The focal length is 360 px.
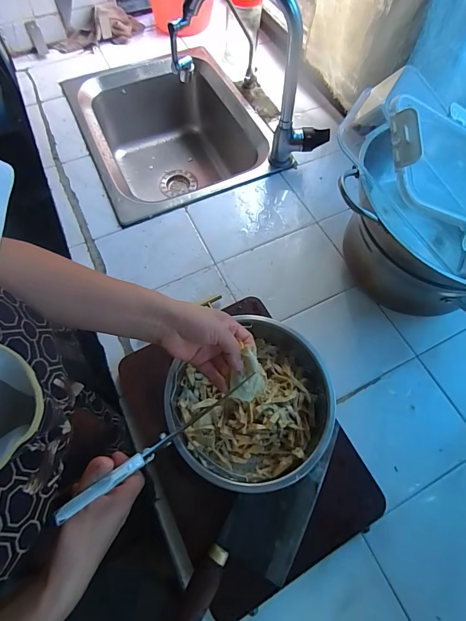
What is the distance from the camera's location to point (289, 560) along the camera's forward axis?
46.6 cm

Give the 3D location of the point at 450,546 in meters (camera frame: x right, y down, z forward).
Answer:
(0.280, 0.299, 0.511)

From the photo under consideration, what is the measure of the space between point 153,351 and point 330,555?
35.2cm

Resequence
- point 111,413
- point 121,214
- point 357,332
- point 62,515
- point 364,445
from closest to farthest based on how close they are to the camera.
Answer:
point 62,515, point 111,413, point 364,445, point 357,332, point 121,214

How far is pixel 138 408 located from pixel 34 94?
0.804m

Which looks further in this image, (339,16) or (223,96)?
(223,96)

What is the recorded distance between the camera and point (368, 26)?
610 mm

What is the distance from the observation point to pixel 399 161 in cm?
37.4

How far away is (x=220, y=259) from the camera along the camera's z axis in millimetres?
662

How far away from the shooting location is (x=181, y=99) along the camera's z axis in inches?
37.47

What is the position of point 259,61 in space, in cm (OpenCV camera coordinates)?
(7.2, -70.5, 93.1)

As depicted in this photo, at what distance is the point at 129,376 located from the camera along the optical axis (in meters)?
0.552

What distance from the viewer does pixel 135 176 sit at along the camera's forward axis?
97.2cm

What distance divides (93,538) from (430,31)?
823 millimetres

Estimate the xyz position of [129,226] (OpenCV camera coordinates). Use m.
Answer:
(-0.203, -0.168, 0.679)

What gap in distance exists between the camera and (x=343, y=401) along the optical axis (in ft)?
1.887

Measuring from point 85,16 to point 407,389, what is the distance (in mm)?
1137

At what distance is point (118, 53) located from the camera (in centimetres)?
90.2

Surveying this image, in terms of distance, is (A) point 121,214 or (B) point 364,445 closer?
(B) point 364,445

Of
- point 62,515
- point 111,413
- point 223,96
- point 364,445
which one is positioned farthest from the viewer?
point 223,96

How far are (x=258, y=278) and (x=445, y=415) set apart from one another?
35.7cm

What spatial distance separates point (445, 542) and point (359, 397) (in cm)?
19.7
